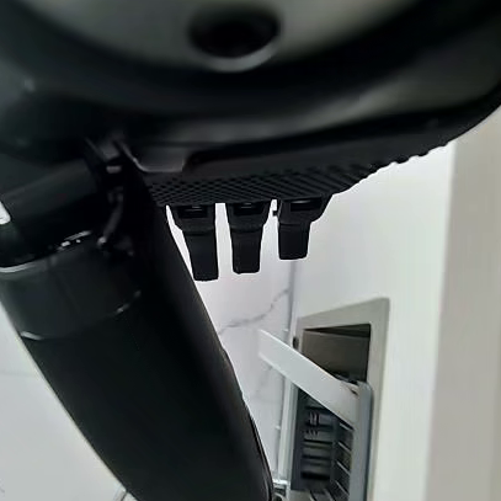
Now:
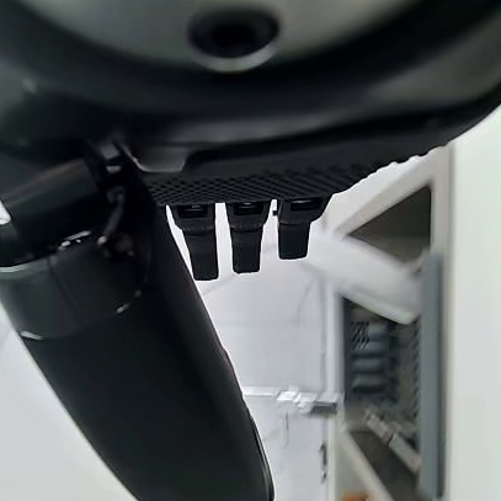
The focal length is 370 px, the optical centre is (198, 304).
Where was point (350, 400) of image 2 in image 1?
[294, 489]
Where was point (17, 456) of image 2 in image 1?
out of view
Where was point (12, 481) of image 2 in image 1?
out of view
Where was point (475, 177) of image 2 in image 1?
[396, 331]
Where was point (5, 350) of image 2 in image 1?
out of view
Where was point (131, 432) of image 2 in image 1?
on the gripper
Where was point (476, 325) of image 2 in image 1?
[390, 462]
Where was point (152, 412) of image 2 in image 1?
on the gripper
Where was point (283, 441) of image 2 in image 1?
out of view
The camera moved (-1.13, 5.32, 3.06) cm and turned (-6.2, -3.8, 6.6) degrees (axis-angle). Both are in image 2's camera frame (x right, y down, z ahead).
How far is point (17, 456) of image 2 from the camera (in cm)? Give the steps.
In image 1: out of view, so can't triangulate
Estimated depth ≈ 73.2 cm
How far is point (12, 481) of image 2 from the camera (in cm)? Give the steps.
In image 1: out of view, so can't triangulate
Estimated depth ≈ 73.4 cm
